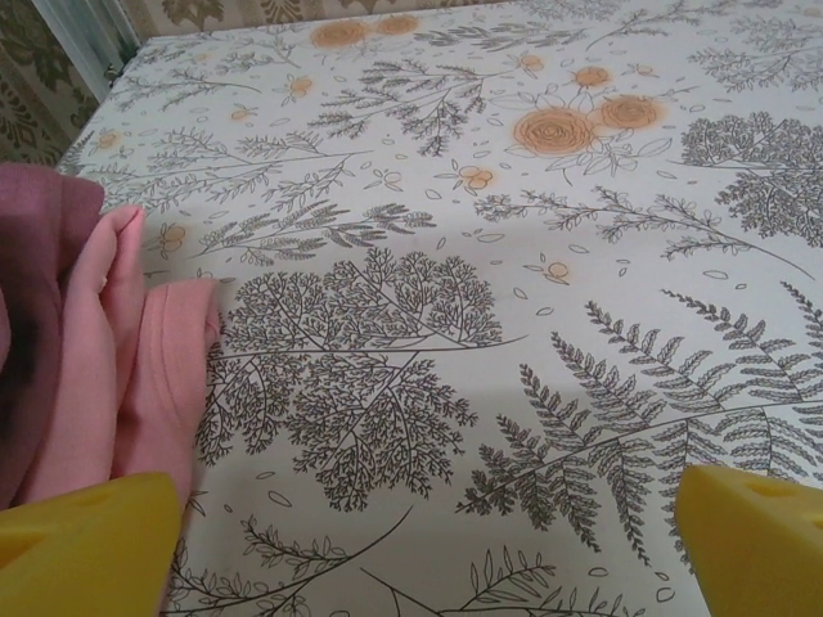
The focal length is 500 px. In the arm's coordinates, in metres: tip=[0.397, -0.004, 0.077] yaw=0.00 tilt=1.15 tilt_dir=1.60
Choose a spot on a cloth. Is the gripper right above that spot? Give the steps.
Cloth: pixel (49, 211)
Where the gripper would land: (444, 568)
Gap right in the picture: about -0.107 m
Gap up in the picture: about 0.082 m
Picture right, in the arm's axes = (cos(yaw), sin(yaw)) = (cos(0.00), sin(0.00)) = (1.000, 0.000)
Picture up, in the arm's axes = (-sin(yaw), cos(yaw)) = (0.000, 1.000)
Move = gap right * picture right + gap up * picture up = -0.107 * (1.000, 0.000) + 0.082 * (0.000, 1.000) = (-0.107, 0.082) m
Target = tip + move = (0.397, -0.004) + (-0.107, 0.082) = (0.290, 0.078) m
Distance to move = sqrt((-0.107)^2 + 0.082^2) = 0.135 m
Lined up (within 0.02 m)? 0.135 >= 0.02, so no
